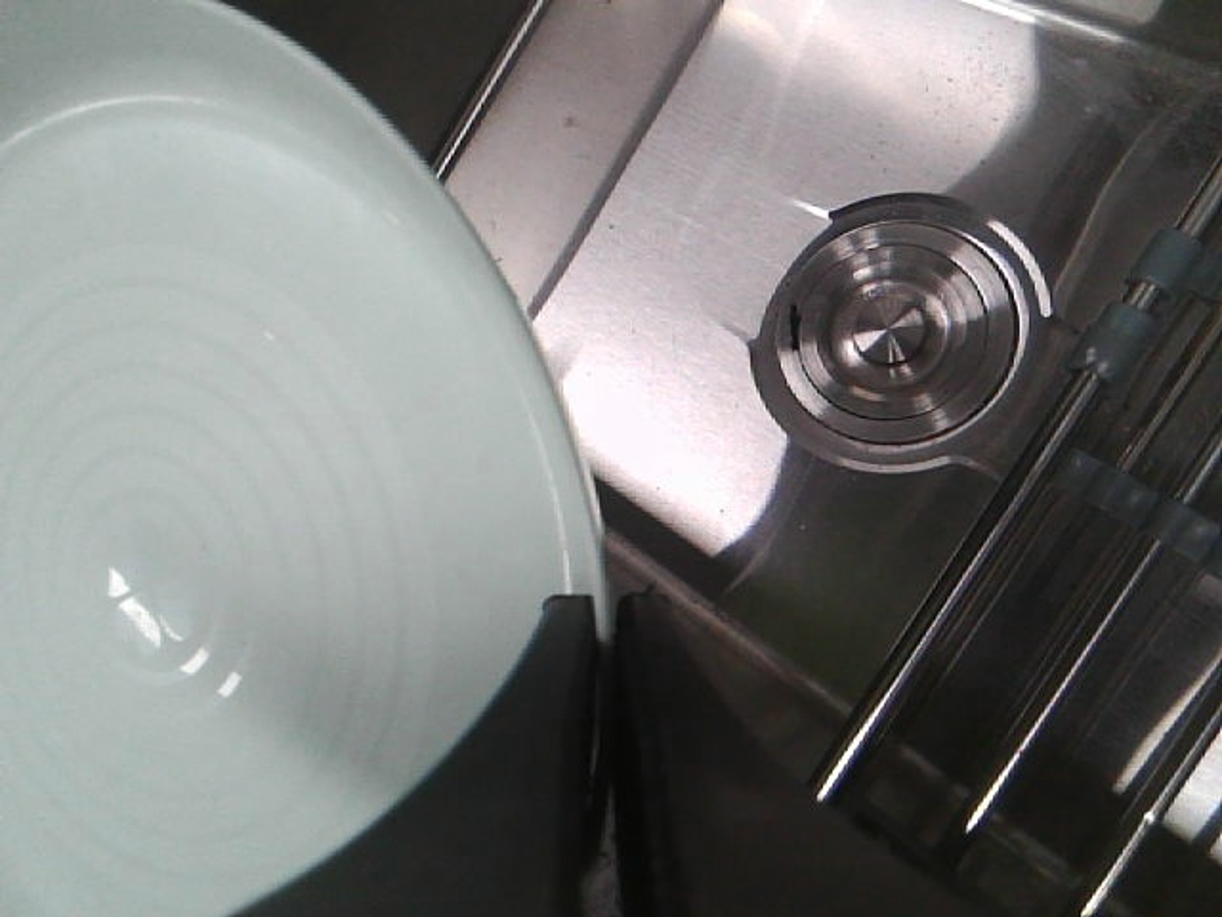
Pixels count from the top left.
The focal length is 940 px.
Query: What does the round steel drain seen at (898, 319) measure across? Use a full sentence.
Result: The round steel drain seen at (898, 319) has a width of 11.3 cm.
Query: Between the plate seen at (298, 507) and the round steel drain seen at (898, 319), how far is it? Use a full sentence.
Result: distance from the round steel drain seen at (898, 319) to the plate seen at (298, 507) is roughly 36.5 cm
